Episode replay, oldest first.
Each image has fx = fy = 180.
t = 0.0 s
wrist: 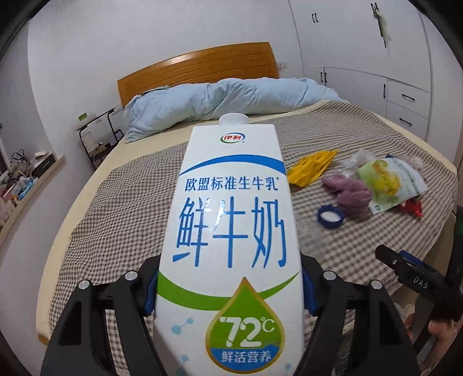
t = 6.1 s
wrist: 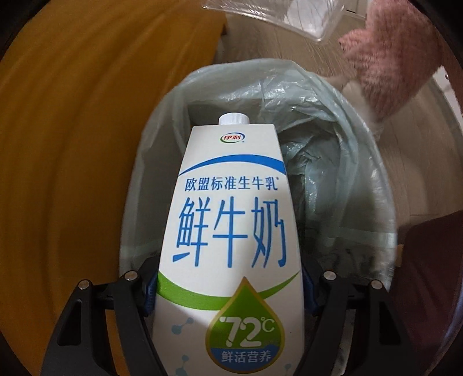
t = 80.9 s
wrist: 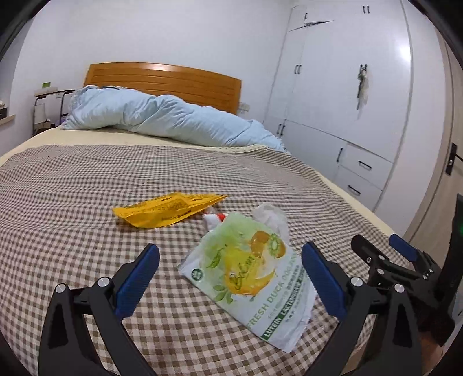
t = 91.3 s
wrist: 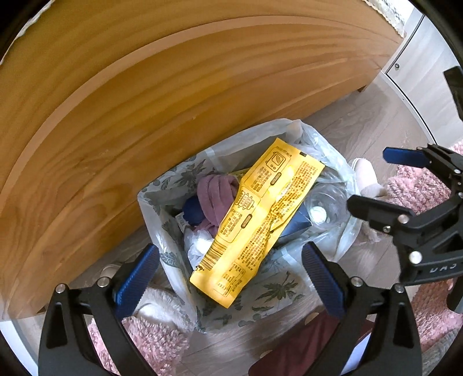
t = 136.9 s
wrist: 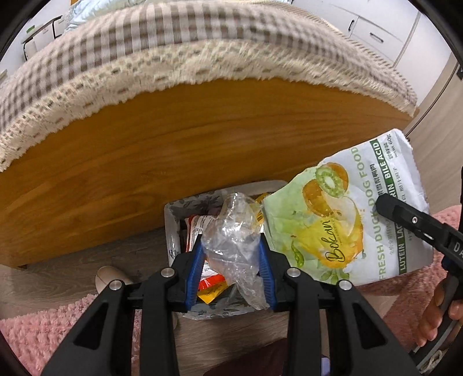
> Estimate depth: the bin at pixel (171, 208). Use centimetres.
31.2
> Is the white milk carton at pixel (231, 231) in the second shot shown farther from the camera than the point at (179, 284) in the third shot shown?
no
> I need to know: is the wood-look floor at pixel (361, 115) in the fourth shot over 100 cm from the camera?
no
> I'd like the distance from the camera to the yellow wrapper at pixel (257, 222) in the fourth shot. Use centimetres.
20.2
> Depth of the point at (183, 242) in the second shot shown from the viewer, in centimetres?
8.9
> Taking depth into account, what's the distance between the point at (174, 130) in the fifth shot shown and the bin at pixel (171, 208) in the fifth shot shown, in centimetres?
18.1
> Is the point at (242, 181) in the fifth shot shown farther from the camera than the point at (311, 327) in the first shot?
yes
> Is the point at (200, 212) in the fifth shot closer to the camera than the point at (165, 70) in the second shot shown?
no
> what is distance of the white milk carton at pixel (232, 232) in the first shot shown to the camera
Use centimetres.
9.2
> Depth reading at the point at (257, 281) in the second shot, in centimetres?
7.4
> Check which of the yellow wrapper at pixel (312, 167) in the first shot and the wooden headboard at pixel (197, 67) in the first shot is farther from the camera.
wooden headboard
